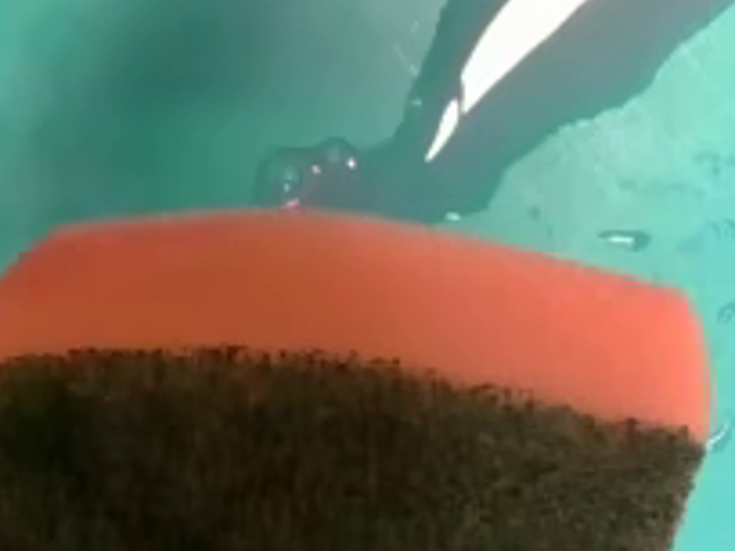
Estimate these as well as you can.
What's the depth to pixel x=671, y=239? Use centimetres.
23.2

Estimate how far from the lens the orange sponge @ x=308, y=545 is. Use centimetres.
8.5

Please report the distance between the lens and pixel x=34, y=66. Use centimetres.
22.2

